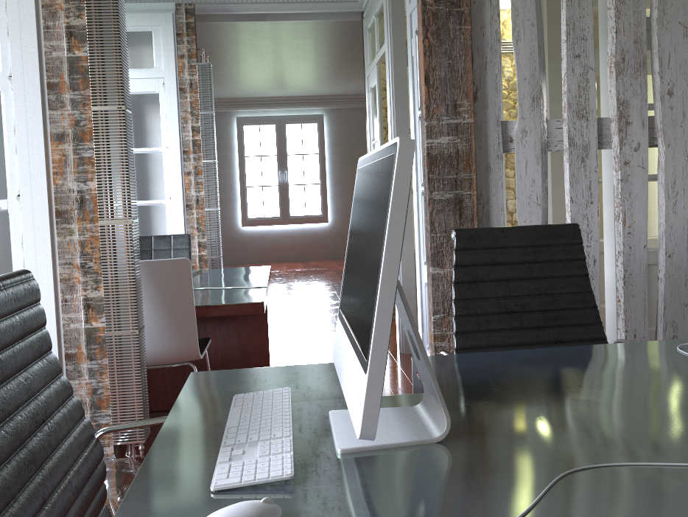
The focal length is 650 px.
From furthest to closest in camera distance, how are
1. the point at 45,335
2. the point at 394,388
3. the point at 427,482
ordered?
the point at 394,388 → the point at 45,335 → the point at 427,482

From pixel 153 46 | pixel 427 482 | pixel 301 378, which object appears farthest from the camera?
pixel 153 46

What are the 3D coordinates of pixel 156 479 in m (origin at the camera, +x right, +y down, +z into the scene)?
(-0.28, 0.33, 0.98)

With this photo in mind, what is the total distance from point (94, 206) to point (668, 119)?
2135mm

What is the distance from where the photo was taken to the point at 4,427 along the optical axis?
106cm

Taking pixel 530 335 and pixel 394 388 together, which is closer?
pixel 530 335

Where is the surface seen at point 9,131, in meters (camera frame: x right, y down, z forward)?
(-1.18, -0.45, 2.28)

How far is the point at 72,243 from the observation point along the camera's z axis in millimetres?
2314

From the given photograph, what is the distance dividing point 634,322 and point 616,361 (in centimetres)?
108

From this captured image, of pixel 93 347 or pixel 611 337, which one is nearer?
pixel 93 347

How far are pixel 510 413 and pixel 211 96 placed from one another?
4.65 metres

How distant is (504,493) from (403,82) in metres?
3.97

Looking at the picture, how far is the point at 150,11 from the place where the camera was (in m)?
5.24

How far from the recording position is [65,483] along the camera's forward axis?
1179mm

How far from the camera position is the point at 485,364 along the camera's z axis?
154cm

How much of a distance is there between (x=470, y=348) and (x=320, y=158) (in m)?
10.1

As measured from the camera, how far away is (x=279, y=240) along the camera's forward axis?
39.5 feet

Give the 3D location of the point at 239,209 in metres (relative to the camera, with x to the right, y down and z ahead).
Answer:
(-1.91, -0.89, 11.92)

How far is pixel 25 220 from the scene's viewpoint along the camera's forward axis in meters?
2.30

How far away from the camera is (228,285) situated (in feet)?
12.4

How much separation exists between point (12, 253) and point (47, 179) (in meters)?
0.29

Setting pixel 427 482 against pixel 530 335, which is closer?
pixel 427 482

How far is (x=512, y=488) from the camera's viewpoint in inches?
35.4
